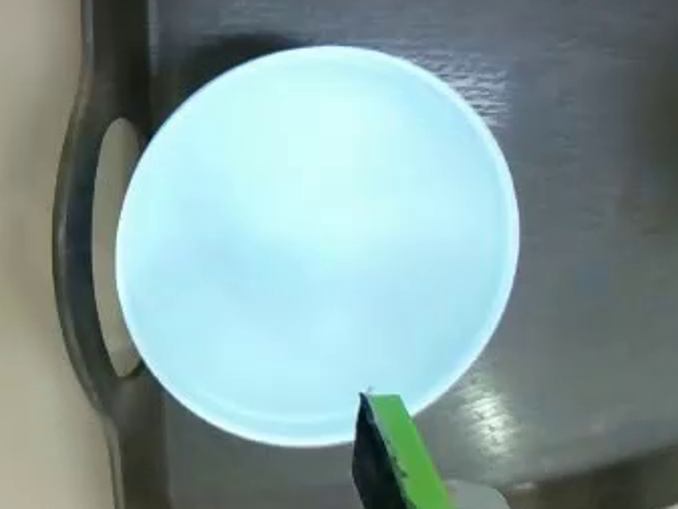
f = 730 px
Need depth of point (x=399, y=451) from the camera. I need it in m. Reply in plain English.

The depth is 0.124 metres.

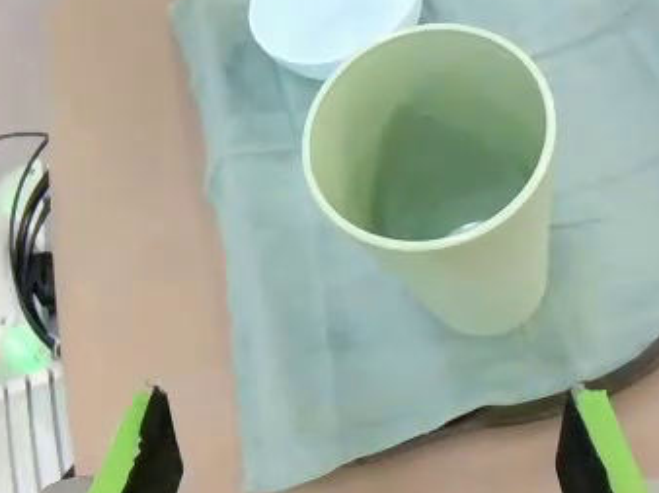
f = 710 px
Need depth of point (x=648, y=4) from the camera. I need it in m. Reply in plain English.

The depth is 0.398 metres.

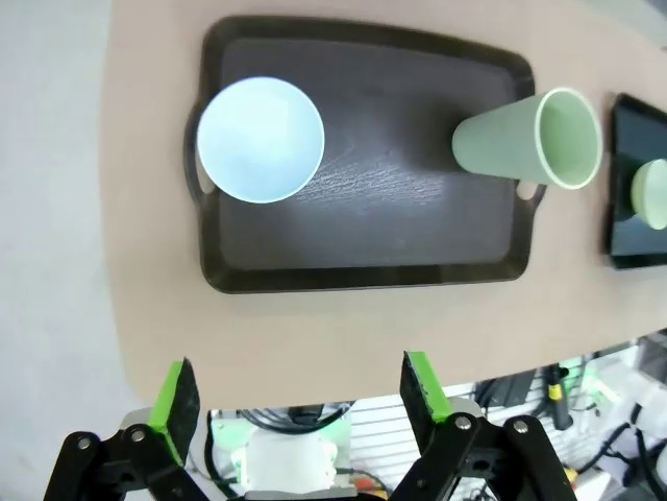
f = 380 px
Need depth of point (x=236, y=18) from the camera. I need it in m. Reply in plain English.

The depth is 0.332 metres.

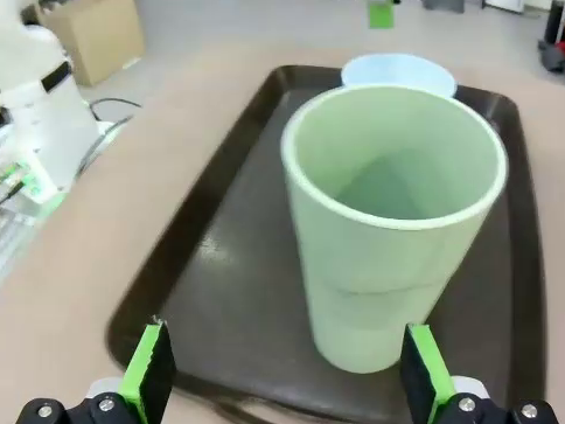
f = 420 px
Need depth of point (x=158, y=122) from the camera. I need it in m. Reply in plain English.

The depth is 0.477 metres.

